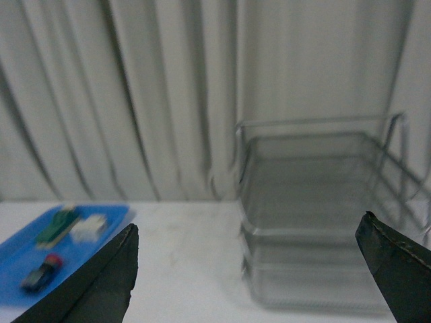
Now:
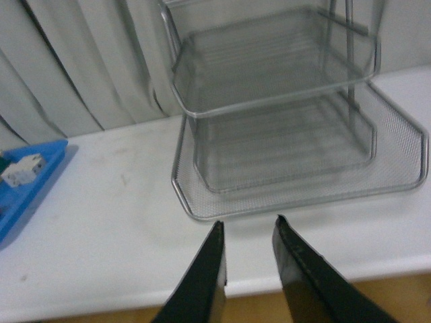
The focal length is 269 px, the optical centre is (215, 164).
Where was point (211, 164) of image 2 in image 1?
[256, 262]
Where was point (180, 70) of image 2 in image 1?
[244, 181]
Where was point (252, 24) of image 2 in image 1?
[311, 138]
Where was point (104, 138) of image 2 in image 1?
[159, 209]
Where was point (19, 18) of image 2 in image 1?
[121, 110]
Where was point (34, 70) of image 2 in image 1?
[119, 146]
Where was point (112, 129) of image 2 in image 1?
[168, 201]
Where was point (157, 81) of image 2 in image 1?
[217, 171]
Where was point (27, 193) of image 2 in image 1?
[89, 254]
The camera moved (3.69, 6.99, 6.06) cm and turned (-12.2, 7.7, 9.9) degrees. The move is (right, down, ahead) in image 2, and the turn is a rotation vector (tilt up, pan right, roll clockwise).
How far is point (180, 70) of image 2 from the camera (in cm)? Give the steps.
In image 1: (244, 181)
Lens distortion: small
Corrected for the turn = (244, 181) rotated by (12.2, -7.7, -9.9) degrees = (205, 122)
Parallax in y = 122 - 70 = 52 px
Pixels from centre = 122 - 164 = -42 px
Depth = (focal length * move down - pixels from centre * move ahead) / parallax = (269 * 6.99 - (-42) * 6.06) / 52 = (1880.31 - (-254.52)) / 52 = 2134.83 / 52 = 41.1 cm
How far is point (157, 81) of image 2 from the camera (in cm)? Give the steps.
In image 1: (217, 171)
Lens distortion: small
Corrected for the turn = (217, 171) rotated by (12.2, -7.7, -9.9) degrees = (177, 116)
Parallax in y = 116 - 81 = 35 px
Pixels from centre = 116 - 164 = -48 px
Depth = (focal length * move down - pixels from centre * move ahead) / parallax = (269 * 6.99 - (-48) * 6.06) / 35 = (1880.31 - (-290.88)) / 35 = 2171.19 / 35 = 62.0 cm
